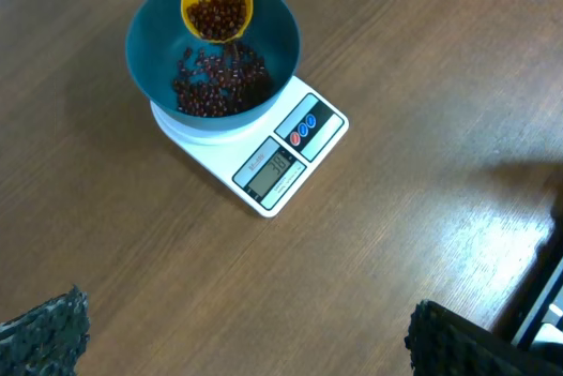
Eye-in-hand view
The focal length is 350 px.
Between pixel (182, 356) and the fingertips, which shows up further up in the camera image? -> the fingertips
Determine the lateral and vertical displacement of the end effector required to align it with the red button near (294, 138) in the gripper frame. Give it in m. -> 0.05 metres to the right; 0.05 metres down
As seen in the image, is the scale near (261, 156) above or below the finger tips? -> above
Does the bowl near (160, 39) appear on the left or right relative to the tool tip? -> left
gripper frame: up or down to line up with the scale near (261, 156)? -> down
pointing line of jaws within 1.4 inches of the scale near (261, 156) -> nope
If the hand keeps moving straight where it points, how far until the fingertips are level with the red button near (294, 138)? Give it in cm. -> about 31 centimetres
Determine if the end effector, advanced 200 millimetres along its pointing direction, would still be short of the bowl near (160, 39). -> yep
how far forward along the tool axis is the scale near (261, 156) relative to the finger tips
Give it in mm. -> about 298 millimetres
